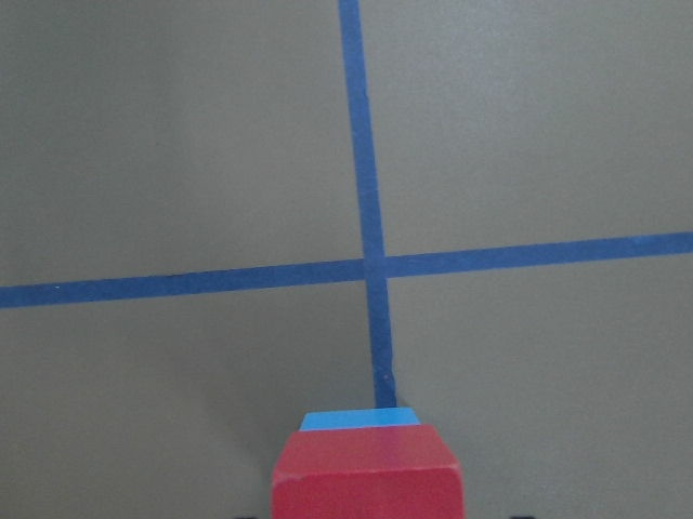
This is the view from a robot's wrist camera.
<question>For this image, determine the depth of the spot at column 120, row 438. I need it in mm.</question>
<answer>228 millimeters.</answer>
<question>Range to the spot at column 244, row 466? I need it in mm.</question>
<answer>227 millimeters.</answer>
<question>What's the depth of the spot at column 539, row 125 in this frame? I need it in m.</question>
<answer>0.239 meters.</answer>
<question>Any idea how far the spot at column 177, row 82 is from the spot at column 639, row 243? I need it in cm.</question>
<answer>23.1 centimeters.</answer>
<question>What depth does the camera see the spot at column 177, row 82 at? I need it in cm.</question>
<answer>23.9 centimeters.</answer>
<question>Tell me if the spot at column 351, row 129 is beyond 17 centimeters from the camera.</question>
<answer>Yes.</answer>
